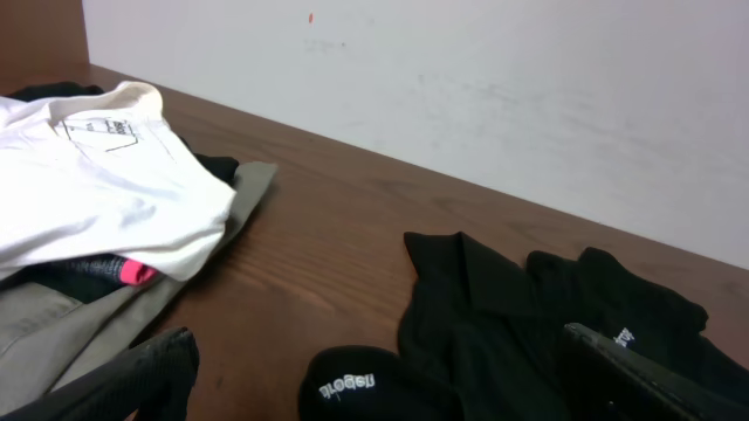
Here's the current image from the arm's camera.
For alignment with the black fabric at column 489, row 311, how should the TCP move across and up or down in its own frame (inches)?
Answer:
You'd move 4.1 in right and 6.6 in down.
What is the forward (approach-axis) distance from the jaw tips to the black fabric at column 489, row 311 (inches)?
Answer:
Approximately 8.2 in.
